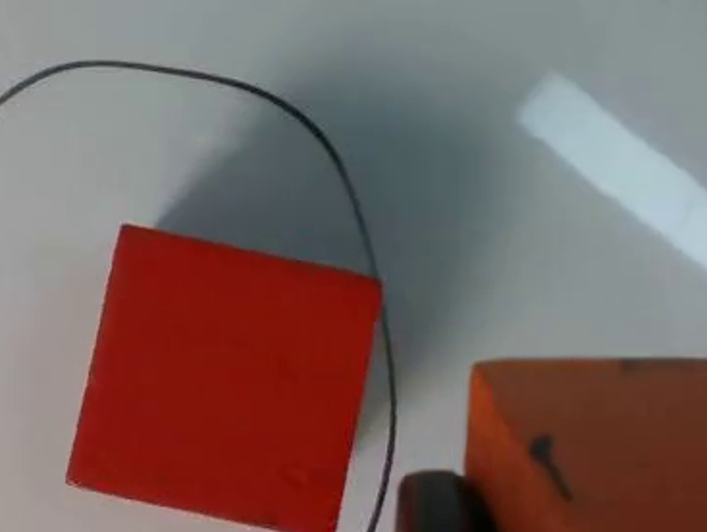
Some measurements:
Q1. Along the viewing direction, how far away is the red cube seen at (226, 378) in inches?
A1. 8.5 in

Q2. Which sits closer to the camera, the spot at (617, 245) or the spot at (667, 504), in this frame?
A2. the spot at (667, 504)

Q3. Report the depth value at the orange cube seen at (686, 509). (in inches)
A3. 3.8 in

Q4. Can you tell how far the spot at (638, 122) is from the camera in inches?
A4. 11.0 in

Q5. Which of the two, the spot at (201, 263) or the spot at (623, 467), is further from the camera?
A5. the spot at (201, 263)

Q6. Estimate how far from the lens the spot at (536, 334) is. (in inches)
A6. 10.8 in

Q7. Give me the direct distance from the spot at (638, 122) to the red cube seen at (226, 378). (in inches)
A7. 4.8 in

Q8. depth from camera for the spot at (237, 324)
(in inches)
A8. 8.5 in

